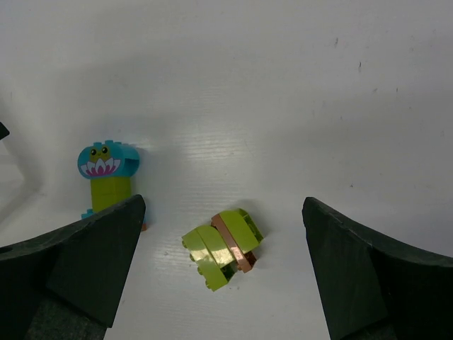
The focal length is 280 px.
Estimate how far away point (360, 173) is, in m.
0.28
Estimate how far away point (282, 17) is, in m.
0.30
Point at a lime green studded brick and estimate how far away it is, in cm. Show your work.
Location: (244, 231)
Edge pixels: (230, 210), (254, 248)
Apparent size = √((254 − 230)² + (248 − 210)²) = 45 px
Actual size ≈ 4.3 cm
Depth = focal length × actual size / apparent size = 280 × 4.3 / 45 = 26.8 cm
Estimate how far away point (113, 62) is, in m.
0.35
